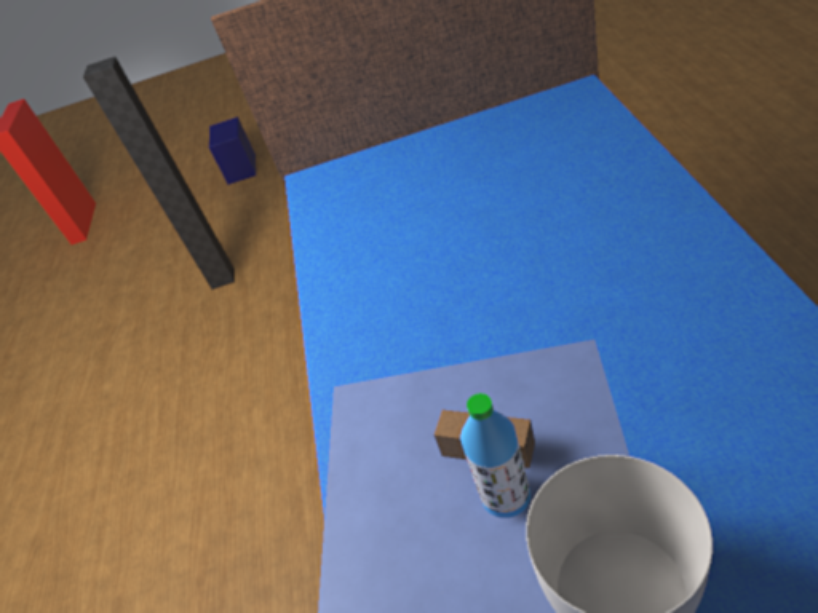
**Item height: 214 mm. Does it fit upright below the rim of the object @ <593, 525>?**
No.

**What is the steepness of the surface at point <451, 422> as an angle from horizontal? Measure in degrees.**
0 degrees.

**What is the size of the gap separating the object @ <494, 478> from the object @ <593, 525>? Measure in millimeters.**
64 mm.

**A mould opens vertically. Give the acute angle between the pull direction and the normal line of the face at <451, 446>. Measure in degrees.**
90 degrees.

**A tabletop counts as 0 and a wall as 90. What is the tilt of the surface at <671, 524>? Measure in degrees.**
80 degrees.

